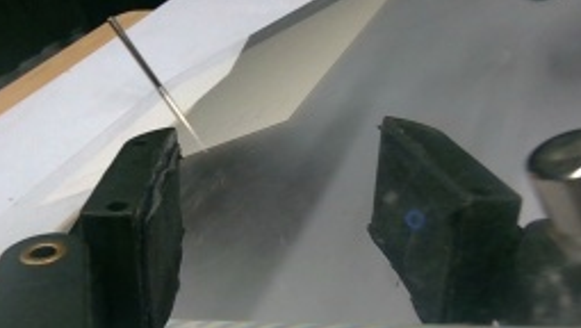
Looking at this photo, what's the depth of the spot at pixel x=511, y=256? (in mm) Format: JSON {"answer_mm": 72}
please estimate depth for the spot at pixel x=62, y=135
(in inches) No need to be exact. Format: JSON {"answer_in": 15}
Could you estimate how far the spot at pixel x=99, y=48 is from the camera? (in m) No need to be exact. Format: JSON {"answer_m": 0.52}
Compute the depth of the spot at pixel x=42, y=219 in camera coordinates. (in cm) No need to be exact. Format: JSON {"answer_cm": 28}
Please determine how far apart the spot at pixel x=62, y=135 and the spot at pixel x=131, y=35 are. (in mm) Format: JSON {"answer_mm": 200}
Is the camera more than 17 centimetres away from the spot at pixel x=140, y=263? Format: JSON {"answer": false}
